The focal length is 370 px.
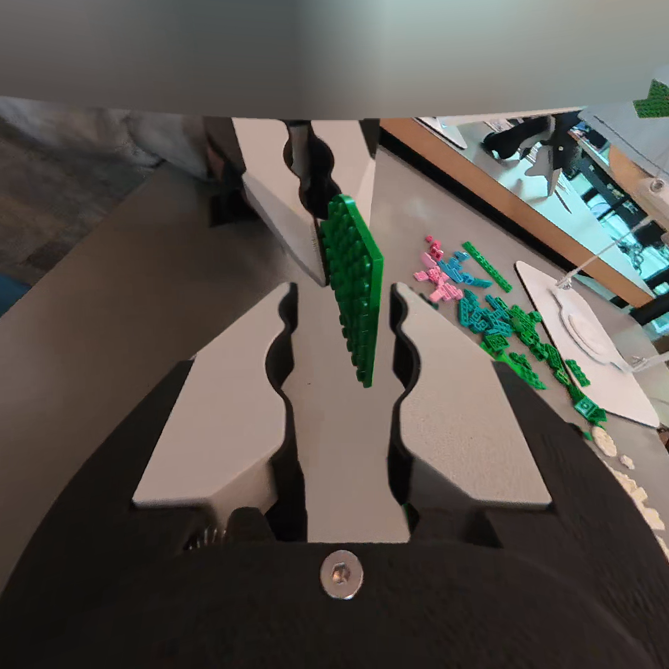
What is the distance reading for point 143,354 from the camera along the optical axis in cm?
17.8

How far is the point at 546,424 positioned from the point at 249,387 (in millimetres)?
65

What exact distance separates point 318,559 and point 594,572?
0.131 feet

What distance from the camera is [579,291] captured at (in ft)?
1.950

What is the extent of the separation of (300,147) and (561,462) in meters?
0.203

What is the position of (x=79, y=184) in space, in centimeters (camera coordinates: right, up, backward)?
(-76.4, 45.7, -111.2)

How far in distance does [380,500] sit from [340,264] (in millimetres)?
131

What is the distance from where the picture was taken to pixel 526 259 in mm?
545

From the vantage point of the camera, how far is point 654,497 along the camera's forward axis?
13.56 inches

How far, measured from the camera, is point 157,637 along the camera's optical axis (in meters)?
0.047

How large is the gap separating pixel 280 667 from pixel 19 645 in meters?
0.034

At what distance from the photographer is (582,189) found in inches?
138.88

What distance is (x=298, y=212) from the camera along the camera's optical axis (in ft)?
0.515

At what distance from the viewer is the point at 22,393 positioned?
0.481 feet

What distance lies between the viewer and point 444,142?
49.1cm

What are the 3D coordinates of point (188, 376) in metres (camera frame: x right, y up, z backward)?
(-0.035, -0.010, -0.091)

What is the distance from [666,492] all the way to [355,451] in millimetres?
362

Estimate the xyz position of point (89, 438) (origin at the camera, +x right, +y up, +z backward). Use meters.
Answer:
(-0.095, -0.040, -0.149)
